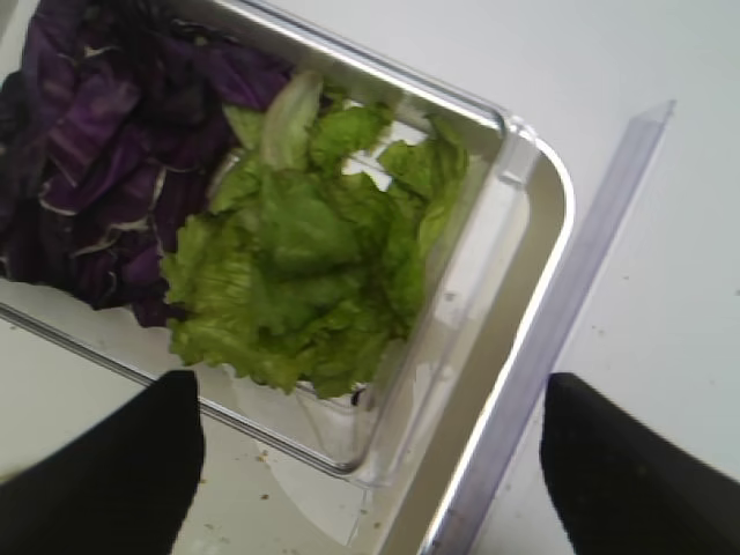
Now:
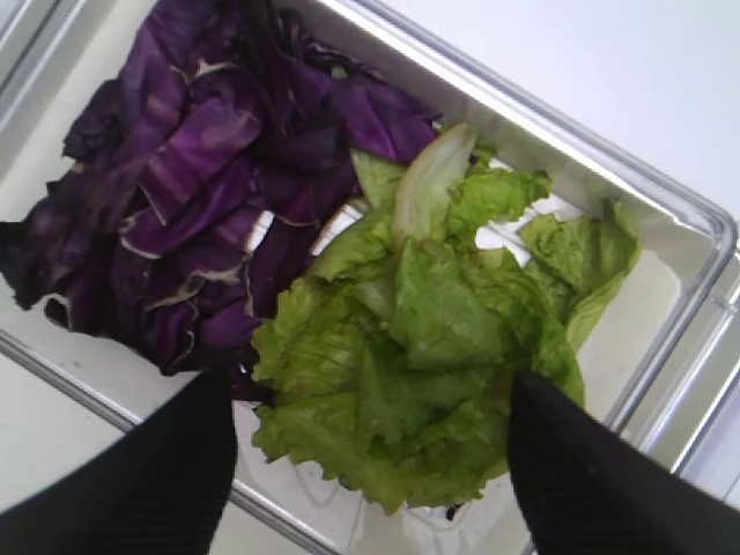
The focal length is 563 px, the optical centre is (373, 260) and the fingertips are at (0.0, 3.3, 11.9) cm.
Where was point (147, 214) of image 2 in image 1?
[59, 179]
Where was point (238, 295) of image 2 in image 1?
[150, 241]
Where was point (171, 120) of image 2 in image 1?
[66, 99]
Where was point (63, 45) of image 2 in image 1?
out of view
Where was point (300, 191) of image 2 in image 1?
[182, 144]
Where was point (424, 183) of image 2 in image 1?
[281, 123]
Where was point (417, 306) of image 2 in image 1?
[279, 220]
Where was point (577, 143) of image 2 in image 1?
[398, 76]
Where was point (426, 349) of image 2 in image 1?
[285, 251]
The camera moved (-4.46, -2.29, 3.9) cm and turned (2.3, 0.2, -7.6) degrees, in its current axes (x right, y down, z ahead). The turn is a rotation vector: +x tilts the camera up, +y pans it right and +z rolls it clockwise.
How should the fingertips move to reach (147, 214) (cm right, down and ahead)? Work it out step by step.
Match in image 1: (59, 179)
Lens distortion: small
Corrected for the turn = (59, 179) rotated by (-2.3, -0.2, 7.6) degrees = (70, 161)
Shift in x = 70 - 147 = -77 px
Pixels from centre = 70 - 373 = -303 px
Depth = (focal length · move right - pixels from centre · move ahead) / shift = (563 · (-4.46) - (-303) · 3.9) / (-77) = (-2510.98 - (-1181.7)) / (-77) = -1329.28 / (-77) = 17.3 cm
Right of the camera = (x - centre x) · depth / focal length = (147 - 373) · 17.3 / 563 = -6.9 cm
Down from the camera = (y - centre y) · depth / focal length = (214 - 260) · 17.3 / 563 = -1.4 cm
Offset = (right, down, depth) - fingertips = (-6.9, -1.4, 17.3) - (0.0, 3.3, 11.9) = (-6.9, -4.7, 5.4) cm
Would closing now pinch that exact spot? no
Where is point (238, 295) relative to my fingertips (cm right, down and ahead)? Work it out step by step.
Match in image 1: (150, 241)
Lens distortion: small
Corrected for the turn = (150, 241) rotated by (-2.3, -0.2, 7.6) degrees = (151, 234)
Shift in x = 151 - 238 = -87 px
Pixels from centre = 151 - 373 = -222 px
Depth = (focal length · move right - pixels from centre · move ahead) / shift = (563 · (-4.46) - (-222) · 3.9) / (-87) = (-2510.98 - (-865.8)) / (-87) = -1645.18 / (-87) = 18.9 cm
Right of the camera = (x - centre x) · depth / focal length = (238 - 373) · 18.9 / 563 = -4.5 cm
Down from the camera = (y - centre y) · depth / focal length = (295 - 260) · 18.9 / 563 = 1.2 cm
Offset = (right, down, depth) - fingertips = (-4.5, 1.2, 18.9) - (0.0, 3.3, 11.9) = (-4.5, -2.1, 7.0) cm
Would closing now pinch that exact spot? no
